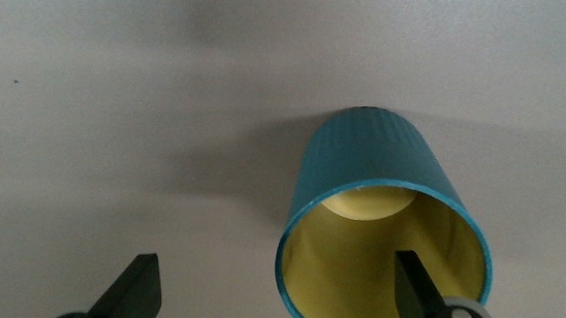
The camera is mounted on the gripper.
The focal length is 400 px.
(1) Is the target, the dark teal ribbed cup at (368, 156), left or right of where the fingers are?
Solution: Right.
